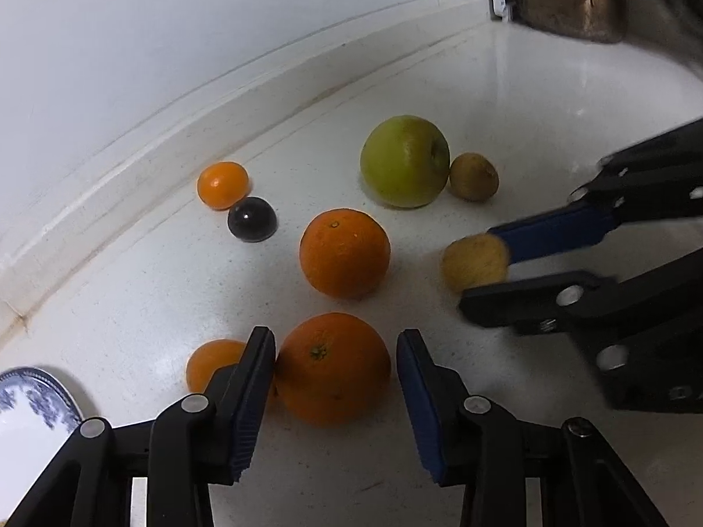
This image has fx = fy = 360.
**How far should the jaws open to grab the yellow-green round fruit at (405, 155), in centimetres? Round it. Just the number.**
5

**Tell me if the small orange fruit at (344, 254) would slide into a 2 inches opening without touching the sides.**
yes

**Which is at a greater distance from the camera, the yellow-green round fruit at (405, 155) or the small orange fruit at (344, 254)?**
yellow-green round fruit

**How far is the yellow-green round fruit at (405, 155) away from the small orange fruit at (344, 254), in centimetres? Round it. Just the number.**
6

